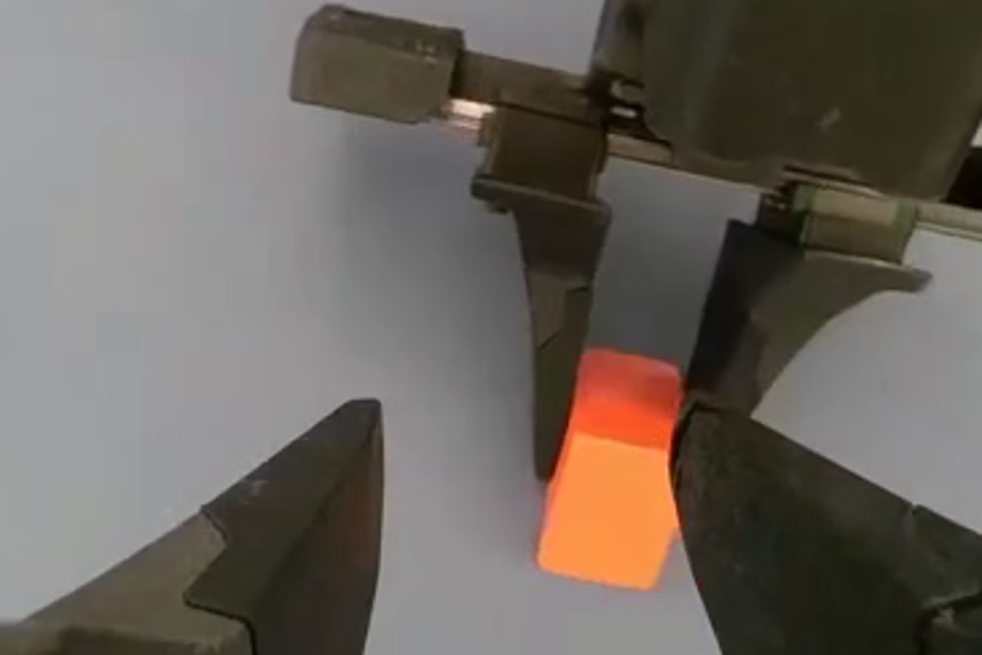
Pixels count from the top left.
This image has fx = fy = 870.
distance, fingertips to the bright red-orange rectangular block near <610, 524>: 10.6cm
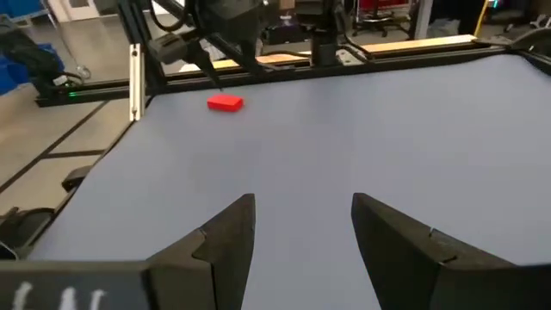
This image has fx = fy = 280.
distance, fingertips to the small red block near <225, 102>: 40.0cm
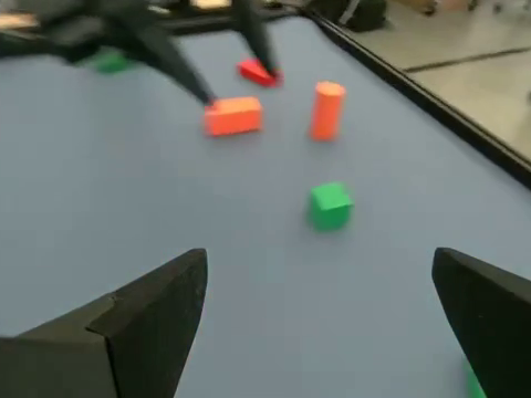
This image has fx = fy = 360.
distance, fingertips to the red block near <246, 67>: 44.4cm
